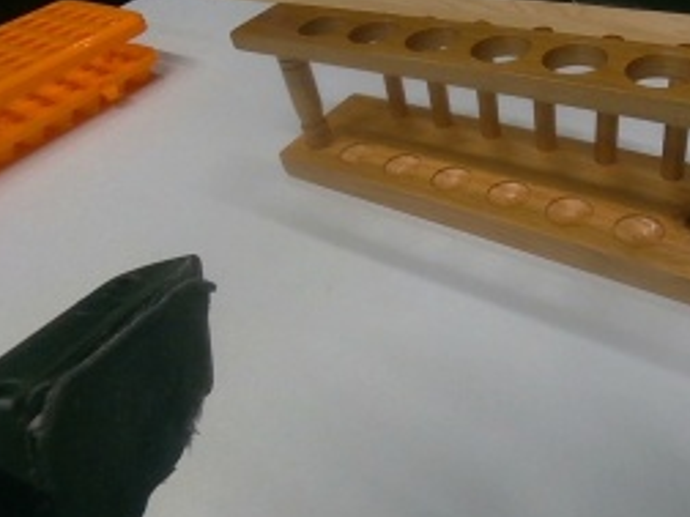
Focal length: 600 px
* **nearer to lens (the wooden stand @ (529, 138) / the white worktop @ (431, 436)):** white worktop
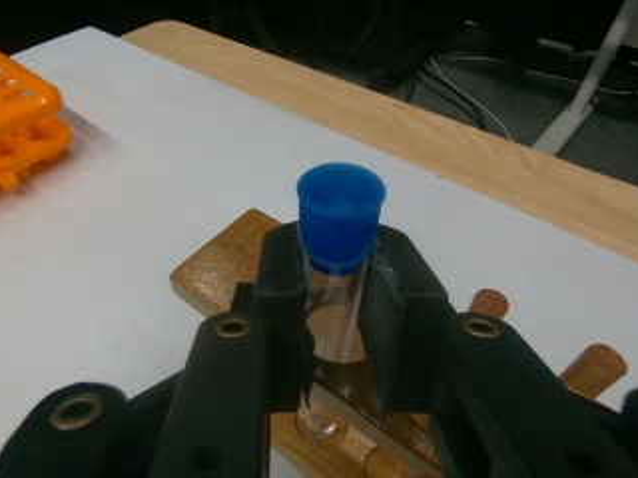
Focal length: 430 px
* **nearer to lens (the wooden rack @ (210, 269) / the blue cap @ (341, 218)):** blue cap
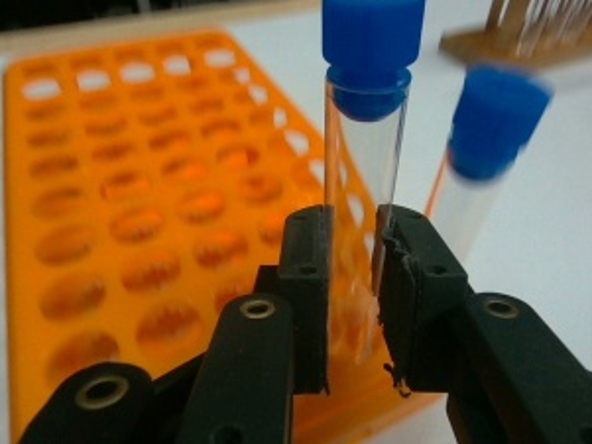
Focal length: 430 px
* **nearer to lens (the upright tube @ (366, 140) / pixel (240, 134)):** upright tube @ (366, 140)
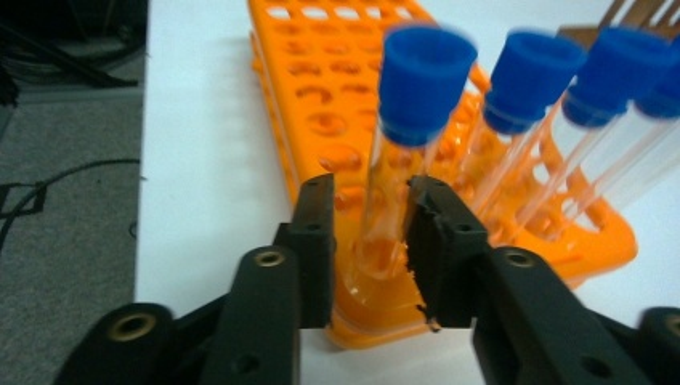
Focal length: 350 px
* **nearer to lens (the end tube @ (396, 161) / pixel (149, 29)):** end tube @ (396, 161)
